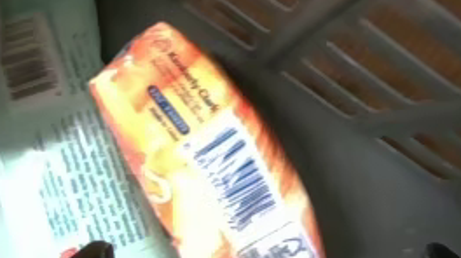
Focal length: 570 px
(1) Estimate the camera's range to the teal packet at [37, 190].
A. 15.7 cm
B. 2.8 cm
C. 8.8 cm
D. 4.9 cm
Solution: A. 15.7 cm
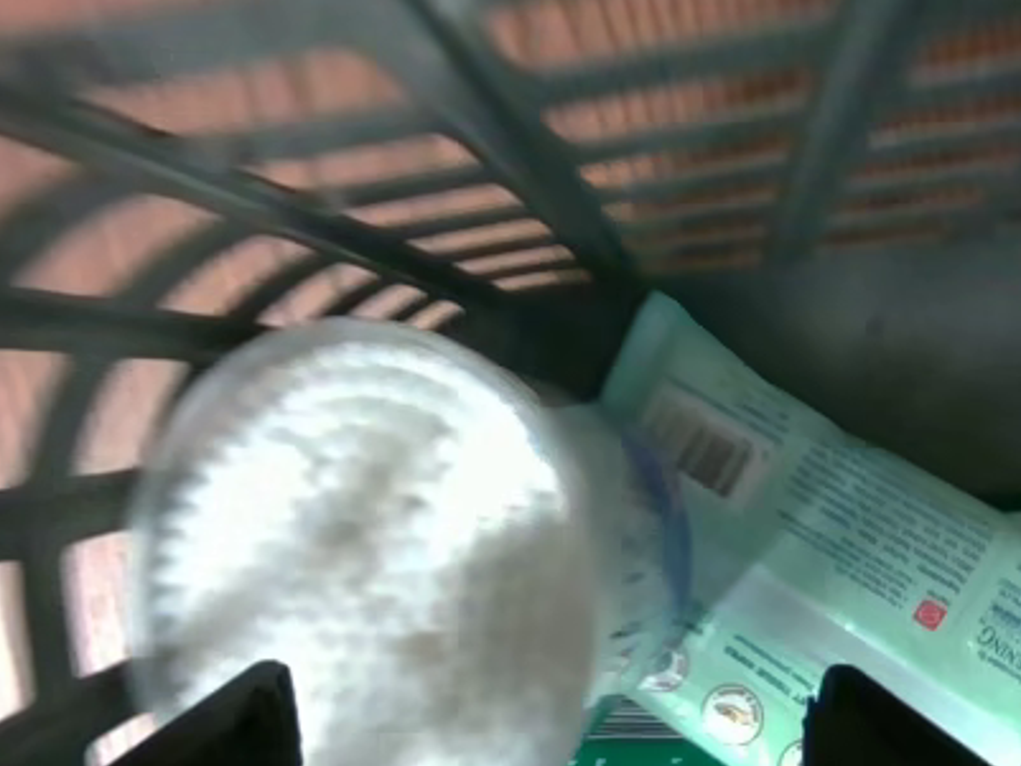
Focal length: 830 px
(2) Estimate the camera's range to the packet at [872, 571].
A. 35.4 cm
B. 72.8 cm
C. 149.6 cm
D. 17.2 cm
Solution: D. 17.2 cm
